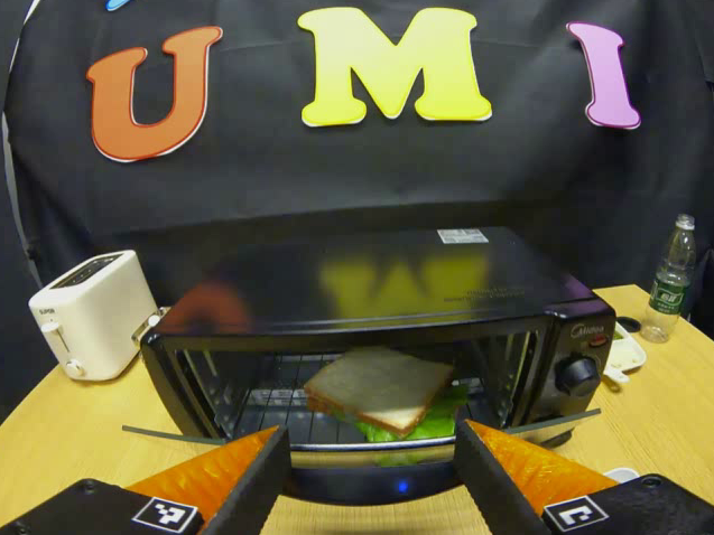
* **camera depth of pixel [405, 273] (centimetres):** 26.6
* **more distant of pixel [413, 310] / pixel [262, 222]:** pixel [262, 222]
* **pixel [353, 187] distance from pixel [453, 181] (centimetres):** 16.7
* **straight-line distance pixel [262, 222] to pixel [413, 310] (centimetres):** 43.0
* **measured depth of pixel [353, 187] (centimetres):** 56.8
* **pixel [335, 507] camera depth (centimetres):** 23.5
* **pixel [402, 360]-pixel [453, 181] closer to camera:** pixel [402, 360]
